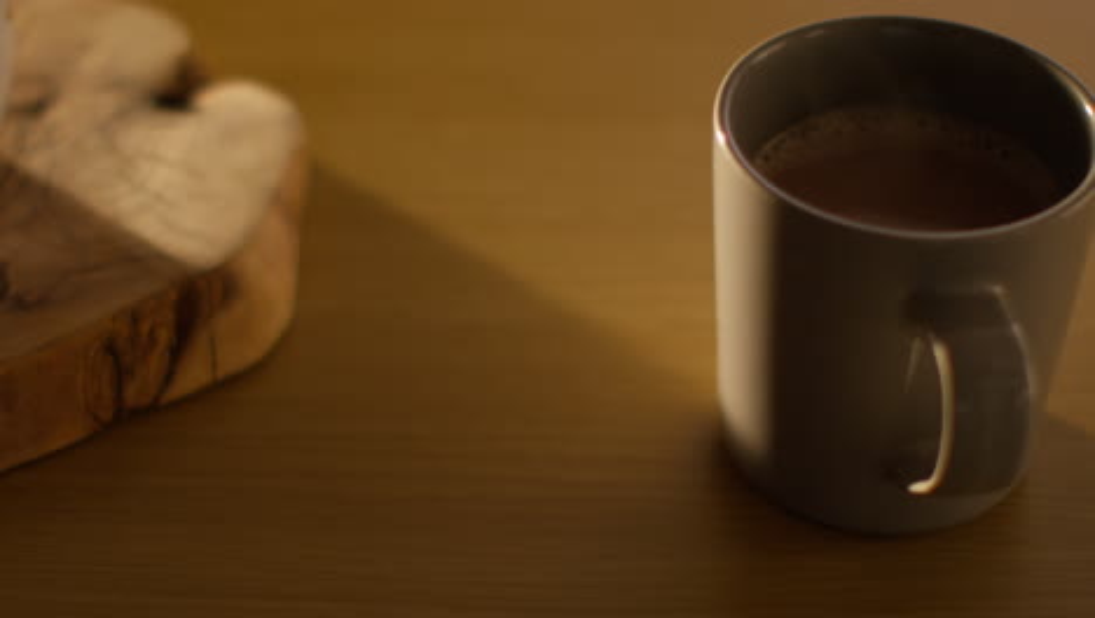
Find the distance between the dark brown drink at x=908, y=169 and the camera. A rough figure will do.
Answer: 51 cm
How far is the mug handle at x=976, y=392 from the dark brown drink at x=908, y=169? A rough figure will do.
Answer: 9 cm
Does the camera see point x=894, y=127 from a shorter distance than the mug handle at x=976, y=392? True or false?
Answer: False
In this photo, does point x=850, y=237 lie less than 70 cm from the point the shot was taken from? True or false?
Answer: True
